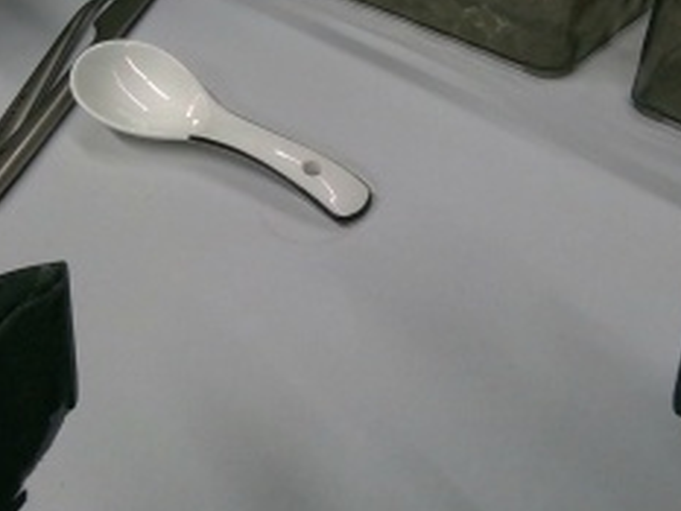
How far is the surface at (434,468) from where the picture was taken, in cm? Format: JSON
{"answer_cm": 15}
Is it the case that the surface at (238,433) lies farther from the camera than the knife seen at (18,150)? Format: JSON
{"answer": false}
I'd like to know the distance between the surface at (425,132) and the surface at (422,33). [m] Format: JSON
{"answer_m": 0.06}
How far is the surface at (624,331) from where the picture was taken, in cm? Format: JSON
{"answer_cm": 16}
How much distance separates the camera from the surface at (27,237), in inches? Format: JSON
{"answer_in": 8}
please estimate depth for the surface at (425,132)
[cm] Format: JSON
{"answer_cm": 22}
